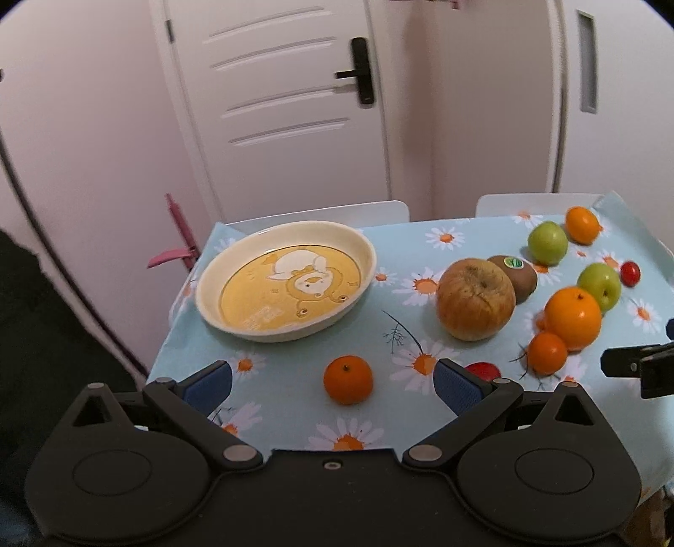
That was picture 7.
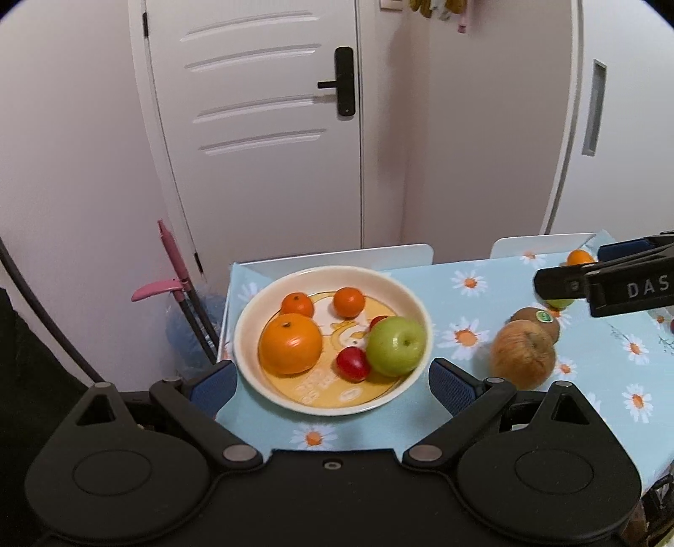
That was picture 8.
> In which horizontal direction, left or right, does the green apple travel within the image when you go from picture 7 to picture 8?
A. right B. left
B.
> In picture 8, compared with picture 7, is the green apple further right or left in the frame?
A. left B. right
A.
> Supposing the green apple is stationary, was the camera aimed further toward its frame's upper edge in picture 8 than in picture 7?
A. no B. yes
B.
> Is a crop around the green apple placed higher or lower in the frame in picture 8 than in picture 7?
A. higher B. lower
B.
